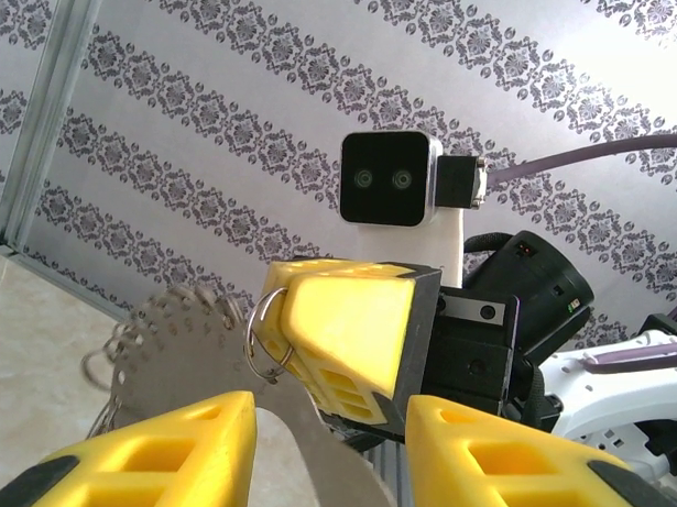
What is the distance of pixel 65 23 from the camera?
2.037 feet

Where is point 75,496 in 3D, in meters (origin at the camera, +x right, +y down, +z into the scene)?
(-0.034, 0.032, 0.055)

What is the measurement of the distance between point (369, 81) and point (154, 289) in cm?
49.7

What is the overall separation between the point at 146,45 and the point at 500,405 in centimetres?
69.7

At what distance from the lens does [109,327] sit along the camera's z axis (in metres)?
0.646

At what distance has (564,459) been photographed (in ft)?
0.213

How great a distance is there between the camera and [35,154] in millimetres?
686

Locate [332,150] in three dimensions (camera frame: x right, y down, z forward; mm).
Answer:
(-9, -155, 652)

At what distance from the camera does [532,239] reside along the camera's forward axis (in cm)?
24.6

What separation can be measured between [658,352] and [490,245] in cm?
18.9

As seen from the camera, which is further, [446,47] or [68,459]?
[446,47]

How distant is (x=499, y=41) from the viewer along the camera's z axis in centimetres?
58.7

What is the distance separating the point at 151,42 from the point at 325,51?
0.864ft

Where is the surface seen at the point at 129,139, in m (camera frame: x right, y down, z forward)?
(-0.335, -0.183, 0.682)

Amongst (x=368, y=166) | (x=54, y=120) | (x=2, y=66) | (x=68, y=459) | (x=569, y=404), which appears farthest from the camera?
(x=54, y=120)

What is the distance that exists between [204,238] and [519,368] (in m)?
0.569

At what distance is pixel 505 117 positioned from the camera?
2.010 ft

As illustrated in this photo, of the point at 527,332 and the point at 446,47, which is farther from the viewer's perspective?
the point at 446,47

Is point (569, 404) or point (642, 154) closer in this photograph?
point (569, 404)

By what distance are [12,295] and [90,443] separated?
679mm

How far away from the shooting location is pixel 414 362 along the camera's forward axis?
0.136 metres

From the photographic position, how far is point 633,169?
0.616 meters

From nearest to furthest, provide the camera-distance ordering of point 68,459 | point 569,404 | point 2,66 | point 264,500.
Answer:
point 68,459 < point 569,404 < point 264,500 < point 2,66
